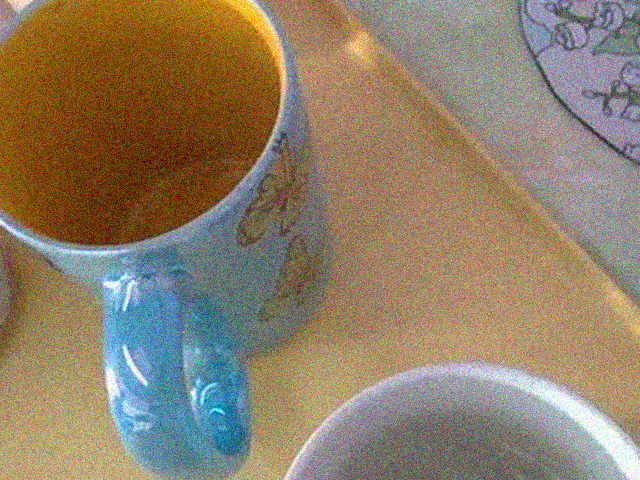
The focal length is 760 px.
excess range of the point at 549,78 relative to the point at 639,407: 5.3cm.
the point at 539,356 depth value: 26.4cm.
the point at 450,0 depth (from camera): 32.8cm.
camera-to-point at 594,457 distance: 16.5cm.
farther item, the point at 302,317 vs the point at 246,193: The point at 302,317.
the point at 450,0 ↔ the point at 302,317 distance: 16.0cm.
